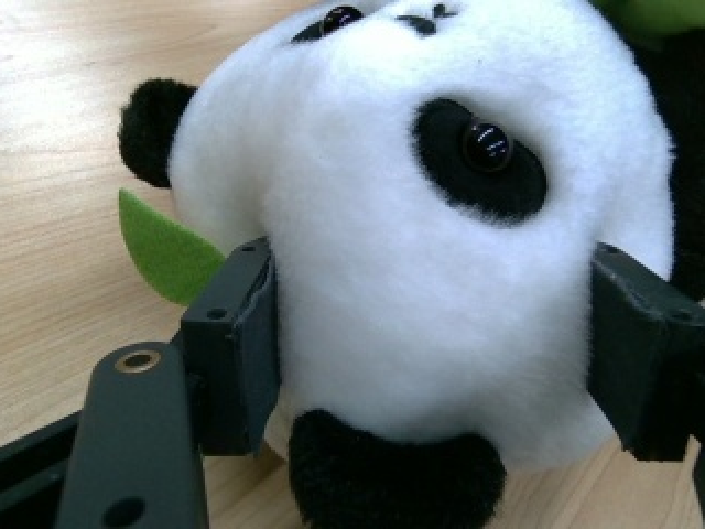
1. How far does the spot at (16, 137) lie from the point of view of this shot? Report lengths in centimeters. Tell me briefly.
Measured from the camera, the spot at (16, 137) is 18.2 cm away.
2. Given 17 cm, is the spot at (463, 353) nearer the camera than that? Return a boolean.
true
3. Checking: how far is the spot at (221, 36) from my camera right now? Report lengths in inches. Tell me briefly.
From the viewpoint of this photo, the spot at (221, 36) is 10.2 in away.
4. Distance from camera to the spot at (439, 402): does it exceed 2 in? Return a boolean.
true
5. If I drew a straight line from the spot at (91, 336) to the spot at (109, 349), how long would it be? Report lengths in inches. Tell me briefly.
Measured in 3D, the distance from the spot at (91, 336) to the spot at (109, 349) is 0.3 in.
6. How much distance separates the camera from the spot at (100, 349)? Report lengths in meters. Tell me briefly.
Looking through the camera, the spot at (100, 349) is about 0.140 m away.
